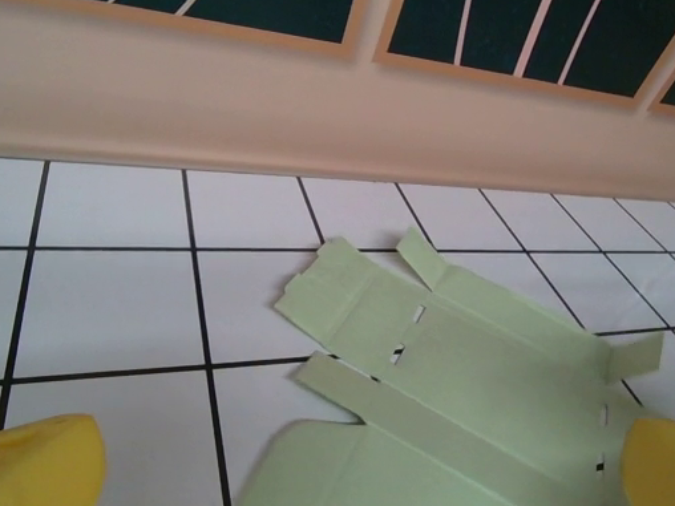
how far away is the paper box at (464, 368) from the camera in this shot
357 mm
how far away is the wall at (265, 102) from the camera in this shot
459 mm
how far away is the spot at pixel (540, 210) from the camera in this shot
554 mm
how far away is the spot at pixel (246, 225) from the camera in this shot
411 mm
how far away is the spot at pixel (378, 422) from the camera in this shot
307 mm
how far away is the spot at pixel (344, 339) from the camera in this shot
350 mm
